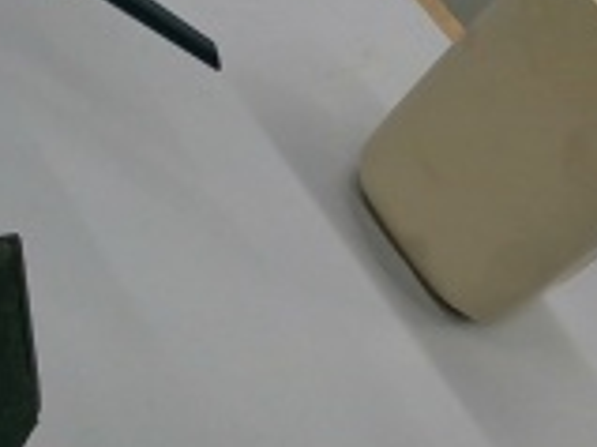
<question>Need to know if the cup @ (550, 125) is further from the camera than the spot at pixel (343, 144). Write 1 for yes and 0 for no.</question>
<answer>0</answer>
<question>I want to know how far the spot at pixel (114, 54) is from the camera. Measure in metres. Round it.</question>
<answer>That's 0.27 m.</answer>
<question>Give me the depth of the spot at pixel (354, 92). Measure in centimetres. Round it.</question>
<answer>Depth: 35 cm.</answer>
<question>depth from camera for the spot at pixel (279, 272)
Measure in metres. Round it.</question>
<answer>Looks like 0.25 m.</answer>
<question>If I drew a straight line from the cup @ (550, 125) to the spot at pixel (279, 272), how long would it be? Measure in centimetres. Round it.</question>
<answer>Best guess: 9 cm.</answer>
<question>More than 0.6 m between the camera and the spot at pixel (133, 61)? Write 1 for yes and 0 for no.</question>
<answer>0</answer>
